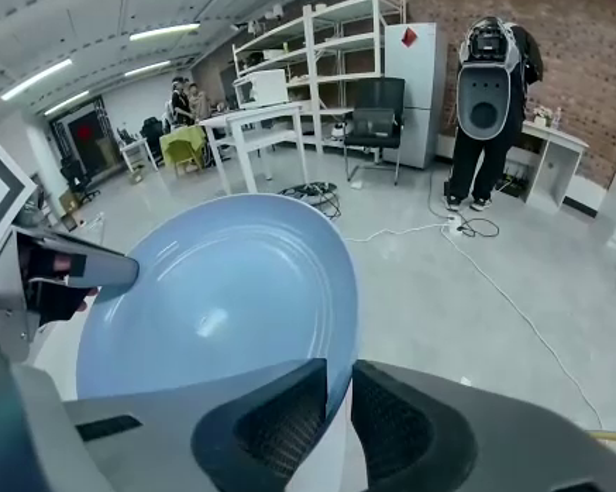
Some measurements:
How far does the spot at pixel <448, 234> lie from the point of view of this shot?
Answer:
I'd say 120.9 cm.
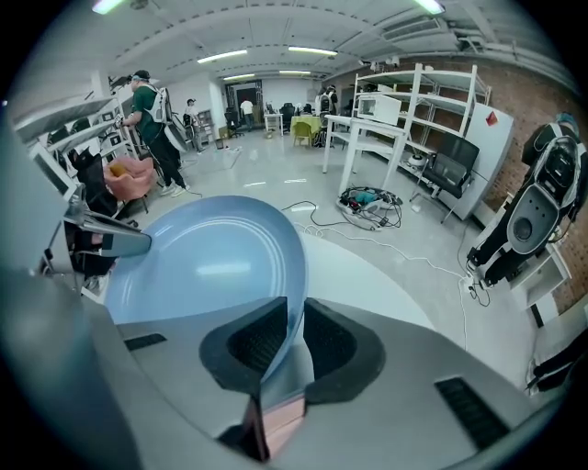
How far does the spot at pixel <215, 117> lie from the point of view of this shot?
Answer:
I'd say 401.7 cm.
